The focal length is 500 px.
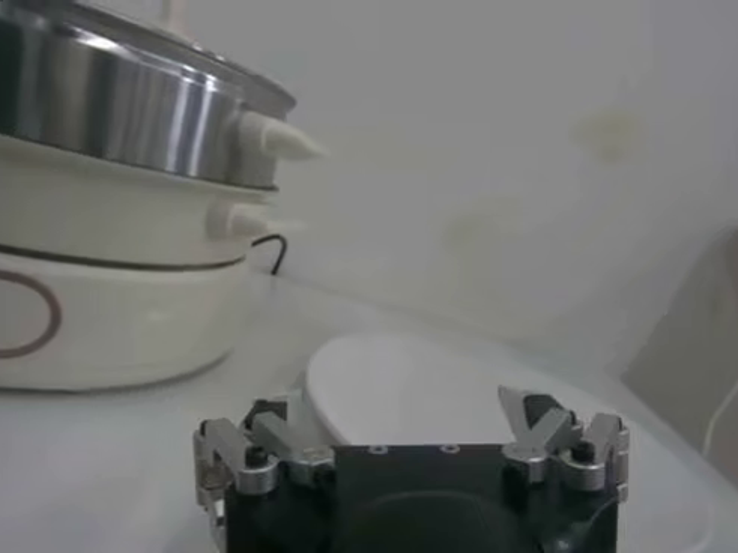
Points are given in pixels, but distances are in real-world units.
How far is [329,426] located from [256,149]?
0.610 ft

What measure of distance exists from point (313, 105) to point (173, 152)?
1.450ft

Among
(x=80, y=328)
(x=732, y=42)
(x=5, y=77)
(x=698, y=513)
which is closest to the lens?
(x=5, y=77)

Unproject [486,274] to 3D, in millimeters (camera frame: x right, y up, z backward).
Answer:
(173, 3, -731)

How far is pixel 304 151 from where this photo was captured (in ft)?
1.11

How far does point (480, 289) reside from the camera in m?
0.73

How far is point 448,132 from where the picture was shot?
2.288ft

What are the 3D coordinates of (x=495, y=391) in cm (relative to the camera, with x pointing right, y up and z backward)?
(12.5, -11.3, -48.6)

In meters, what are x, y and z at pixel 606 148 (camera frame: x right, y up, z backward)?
(0.333, 0.180, -0.690)

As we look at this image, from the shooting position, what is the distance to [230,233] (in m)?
0.34

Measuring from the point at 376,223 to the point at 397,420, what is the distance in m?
0.40

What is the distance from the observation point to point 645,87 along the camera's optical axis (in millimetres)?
674

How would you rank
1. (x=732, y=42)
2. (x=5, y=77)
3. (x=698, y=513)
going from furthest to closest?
1. (x=732, y=42)
2. (x=698, y=513)
3. (x=5, y=77)

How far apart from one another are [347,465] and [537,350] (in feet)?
2.06

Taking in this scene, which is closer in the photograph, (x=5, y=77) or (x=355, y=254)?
(x=5, y=77)

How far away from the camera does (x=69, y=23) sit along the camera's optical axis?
248mm

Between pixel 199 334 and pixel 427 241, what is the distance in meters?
0.43

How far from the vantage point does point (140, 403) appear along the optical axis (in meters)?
0.32

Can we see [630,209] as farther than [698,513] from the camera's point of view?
Yes

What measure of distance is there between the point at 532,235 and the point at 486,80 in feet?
0.74

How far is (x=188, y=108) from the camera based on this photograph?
11.49 inches

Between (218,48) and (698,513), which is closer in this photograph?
(698,513)

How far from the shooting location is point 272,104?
0.36m
